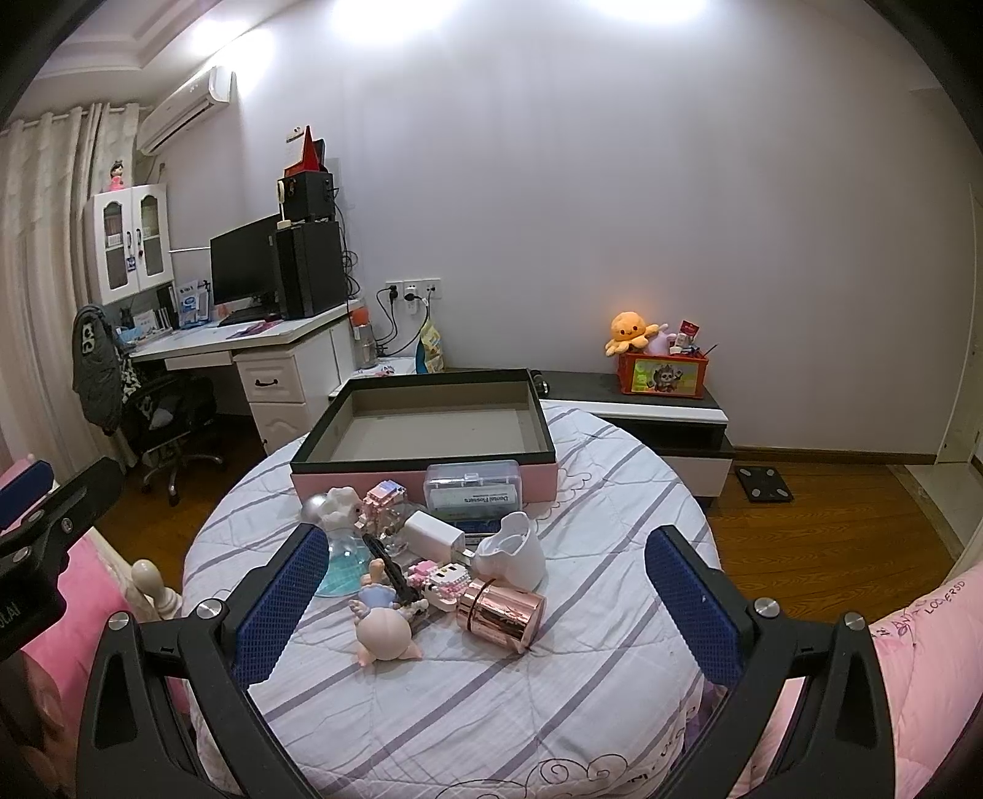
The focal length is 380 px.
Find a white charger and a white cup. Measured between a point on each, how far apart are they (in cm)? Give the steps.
White charger: at (434, 533), depth ~ 30.8 cm
White cup: at (513, 551), depth ~ 30.0 cm
Offset across the image ~ 6.8 cm
Depth offset = 30.8 - 30.0 = 0.8 cm
Distance = sqrt(offset across the image**2 + depth offset**2) = sqrt(6.8**2 + 0.8**2) = 6.8 cm
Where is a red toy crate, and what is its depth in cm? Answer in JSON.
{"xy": [664, 375], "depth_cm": 126.6}
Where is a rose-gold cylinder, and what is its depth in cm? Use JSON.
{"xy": [501, 615], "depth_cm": 23.5}
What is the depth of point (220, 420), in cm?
210.8
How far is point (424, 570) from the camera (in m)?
0.284
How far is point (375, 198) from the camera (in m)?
1.348
